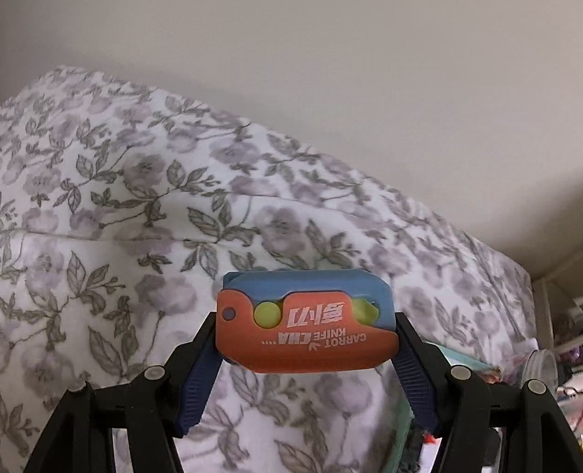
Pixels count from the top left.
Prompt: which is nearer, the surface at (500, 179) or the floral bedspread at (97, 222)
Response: the floral bedspread at (97, 222)

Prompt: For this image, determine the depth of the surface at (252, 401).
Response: 241 mm

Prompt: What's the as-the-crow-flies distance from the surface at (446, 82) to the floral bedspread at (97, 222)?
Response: 515 mm

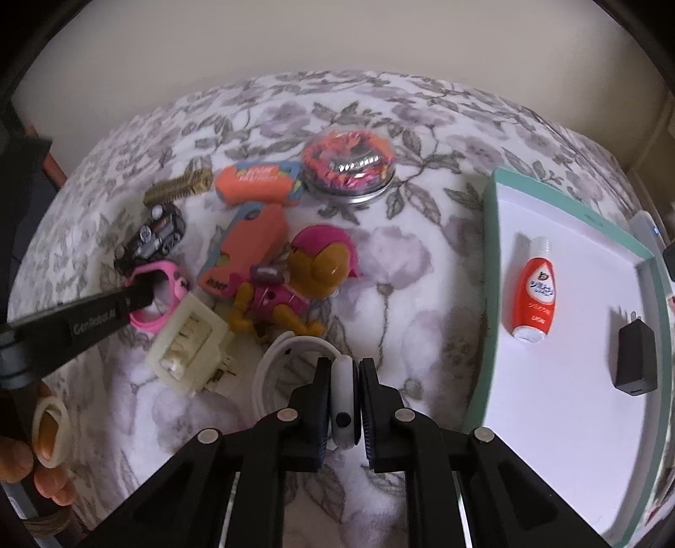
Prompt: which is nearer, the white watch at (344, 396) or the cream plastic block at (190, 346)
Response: the white watch

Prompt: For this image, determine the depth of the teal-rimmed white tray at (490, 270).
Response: 138 mm

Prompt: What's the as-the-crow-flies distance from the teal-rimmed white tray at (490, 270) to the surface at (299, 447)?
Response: 138 mm

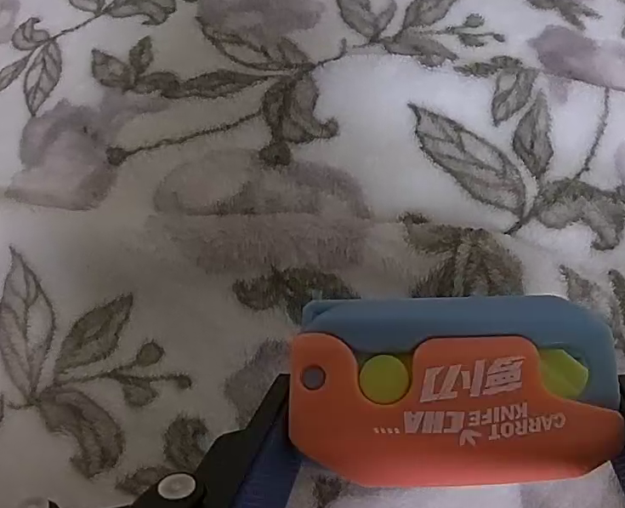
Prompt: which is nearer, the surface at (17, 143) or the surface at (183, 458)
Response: the surface at (183, 458)

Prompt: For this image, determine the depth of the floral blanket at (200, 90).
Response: 196 mm

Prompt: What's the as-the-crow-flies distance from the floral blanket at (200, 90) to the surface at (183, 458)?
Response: 132 mm

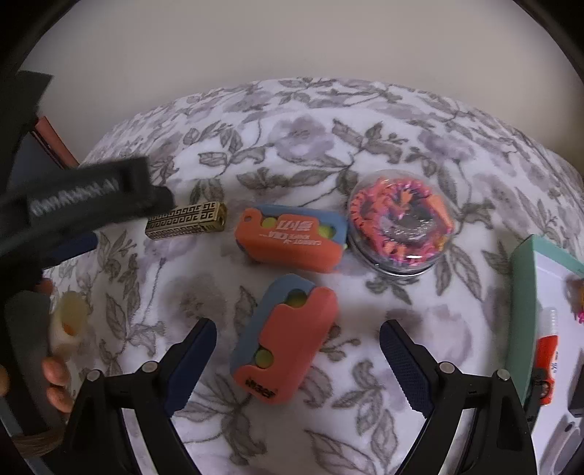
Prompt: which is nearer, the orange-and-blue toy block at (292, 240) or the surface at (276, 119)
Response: the orange-and-blue toy block at (292, 240)

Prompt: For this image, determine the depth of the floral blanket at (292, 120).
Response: 219 mm

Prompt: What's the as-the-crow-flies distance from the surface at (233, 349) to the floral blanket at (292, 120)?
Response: 233 mm

